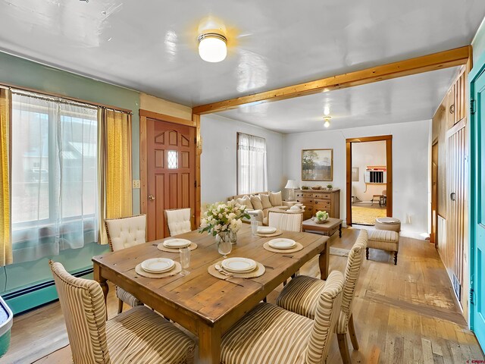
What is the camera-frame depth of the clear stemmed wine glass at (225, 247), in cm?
186.9
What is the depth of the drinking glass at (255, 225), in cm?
237.5
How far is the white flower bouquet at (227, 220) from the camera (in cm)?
187.4
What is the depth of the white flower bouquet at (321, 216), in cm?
474.2
